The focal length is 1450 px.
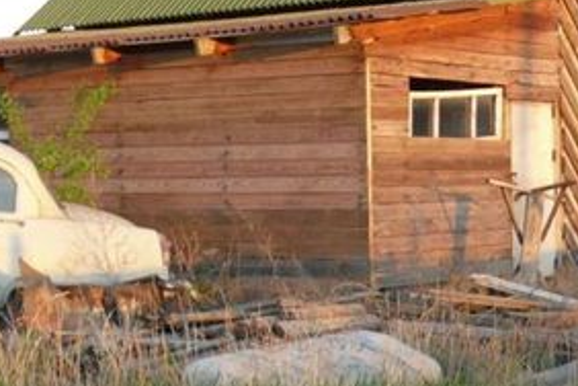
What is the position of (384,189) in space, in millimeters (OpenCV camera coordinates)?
(1010, -33, 15360)

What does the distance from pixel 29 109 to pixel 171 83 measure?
2433 mm

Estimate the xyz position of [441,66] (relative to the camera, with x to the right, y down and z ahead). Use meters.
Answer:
(1.69, -1.40, 15.99)

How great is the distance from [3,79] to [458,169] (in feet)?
19.9

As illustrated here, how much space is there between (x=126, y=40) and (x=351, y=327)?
601 cm

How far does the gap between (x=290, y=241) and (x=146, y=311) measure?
360 centimetres

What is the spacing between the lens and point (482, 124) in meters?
17.0

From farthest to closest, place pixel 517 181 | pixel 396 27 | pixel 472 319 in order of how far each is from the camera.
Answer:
pixel 517 181 → pixel 396 27 → pixel 472 319

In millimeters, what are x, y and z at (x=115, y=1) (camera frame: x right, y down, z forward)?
(-2559, -2836, 21520)

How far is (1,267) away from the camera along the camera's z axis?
38.5 feet

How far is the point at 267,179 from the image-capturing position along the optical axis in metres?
15.9

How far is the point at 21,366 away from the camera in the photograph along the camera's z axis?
7054 mm

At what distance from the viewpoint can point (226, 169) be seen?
16294 mm

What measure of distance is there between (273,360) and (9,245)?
420 cm

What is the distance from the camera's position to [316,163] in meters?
15.5

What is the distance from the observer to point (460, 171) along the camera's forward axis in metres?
16.4

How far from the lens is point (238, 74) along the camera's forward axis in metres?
16.1

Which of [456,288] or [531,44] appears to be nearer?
[456,288]

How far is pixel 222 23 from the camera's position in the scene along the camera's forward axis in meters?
16.7

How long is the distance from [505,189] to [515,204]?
1.94 ft

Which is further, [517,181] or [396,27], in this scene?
[517,181]

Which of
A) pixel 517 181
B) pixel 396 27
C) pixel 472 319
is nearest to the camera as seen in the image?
pixel 472 319

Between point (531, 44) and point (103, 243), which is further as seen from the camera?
point (531, 44)
